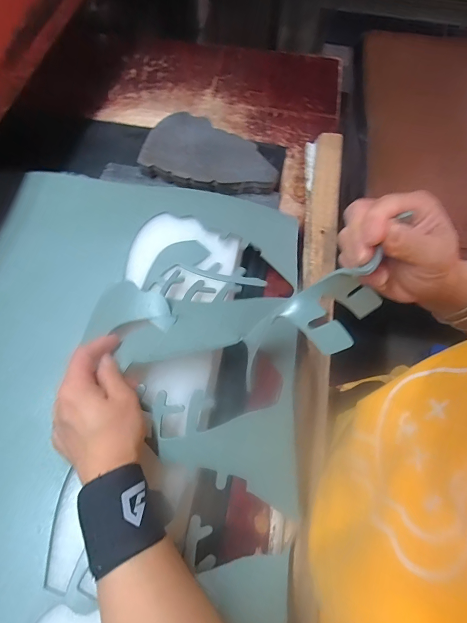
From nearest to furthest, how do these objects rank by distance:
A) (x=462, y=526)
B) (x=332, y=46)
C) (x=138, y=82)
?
(x=462, y=526)
(x=138, y=82)
(x=332, y=46)

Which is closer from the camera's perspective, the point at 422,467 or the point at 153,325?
the point at 422,467

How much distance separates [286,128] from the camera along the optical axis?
53.4 centimetres

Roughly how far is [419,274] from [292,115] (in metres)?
0.44

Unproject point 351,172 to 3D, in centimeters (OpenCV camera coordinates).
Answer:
(43.0, -50.7, 120.0)

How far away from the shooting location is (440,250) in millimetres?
217

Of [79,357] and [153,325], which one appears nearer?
[79,357]

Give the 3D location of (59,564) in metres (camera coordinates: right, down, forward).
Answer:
(-0.138, 0.200, 0.260)

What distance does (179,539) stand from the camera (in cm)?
26.8

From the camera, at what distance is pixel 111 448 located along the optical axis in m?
0.24

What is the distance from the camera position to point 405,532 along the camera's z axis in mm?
174

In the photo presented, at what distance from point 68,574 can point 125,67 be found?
0.73m

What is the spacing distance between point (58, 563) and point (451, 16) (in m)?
2.06

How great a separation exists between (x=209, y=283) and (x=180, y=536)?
0.24m

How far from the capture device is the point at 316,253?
40.8cm

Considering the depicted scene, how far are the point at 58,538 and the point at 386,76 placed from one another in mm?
1703

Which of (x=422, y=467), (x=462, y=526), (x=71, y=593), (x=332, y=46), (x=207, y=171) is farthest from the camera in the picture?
(x=332, y=46)

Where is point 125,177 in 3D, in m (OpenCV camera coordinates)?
(-0.155, -0.192, 0.470)

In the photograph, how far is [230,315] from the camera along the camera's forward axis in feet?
1.01

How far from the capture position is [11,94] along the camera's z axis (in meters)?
0.40

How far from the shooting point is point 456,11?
1.33 meters

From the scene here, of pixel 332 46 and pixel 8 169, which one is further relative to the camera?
pixel 332 46

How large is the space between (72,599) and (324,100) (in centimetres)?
71.8
